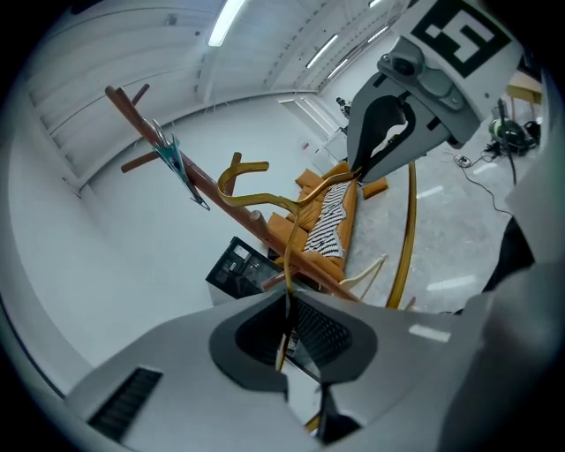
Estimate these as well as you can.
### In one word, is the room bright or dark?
Bright

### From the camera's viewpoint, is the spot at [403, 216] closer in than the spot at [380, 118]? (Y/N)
N

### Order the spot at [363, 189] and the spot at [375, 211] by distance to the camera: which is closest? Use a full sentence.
Of the spot at [363, 189] and the spot at [375, 211], the one in front from the camera's view is the spot at [375, 211].

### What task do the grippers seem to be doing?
Handling a yellow-brown strap by a wooden rack

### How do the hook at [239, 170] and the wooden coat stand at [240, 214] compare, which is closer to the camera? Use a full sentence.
For the hook at [239, 170] versus the wooden coat stand at [240, 214], closer to the camera is the hook.

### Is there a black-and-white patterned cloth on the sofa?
Yes, a black-and-white patterned cloth is draped over the sofa.

